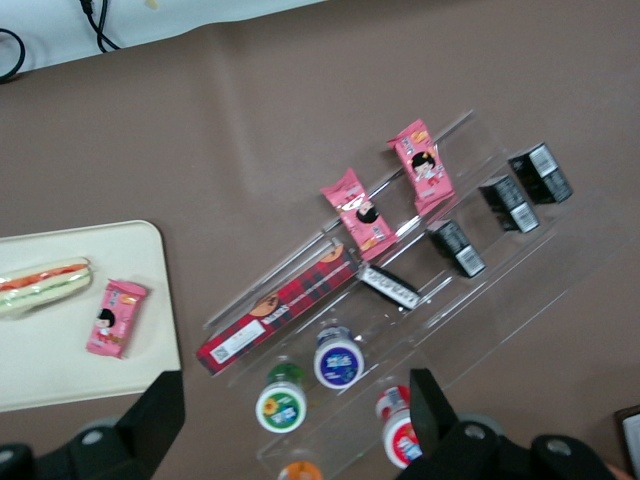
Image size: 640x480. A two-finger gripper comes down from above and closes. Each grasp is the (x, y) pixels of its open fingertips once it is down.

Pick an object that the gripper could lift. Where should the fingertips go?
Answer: [[392, 182], [444, 154]]

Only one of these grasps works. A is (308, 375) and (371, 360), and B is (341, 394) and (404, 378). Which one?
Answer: A

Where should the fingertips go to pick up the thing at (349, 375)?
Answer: [[306, 361], [369, 352]]

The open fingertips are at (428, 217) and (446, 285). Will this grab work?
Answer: No

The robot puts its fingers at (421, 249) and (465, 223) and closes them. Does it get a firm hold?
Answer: Yes

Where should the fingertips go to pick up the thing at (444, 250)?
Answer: [[445, 213], [461, 281]]

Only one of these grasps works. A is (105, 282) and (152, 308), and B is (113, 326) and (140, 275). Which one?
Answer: A

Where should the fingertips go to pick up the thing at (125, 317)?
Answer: [[92, 319], [146, 333]]

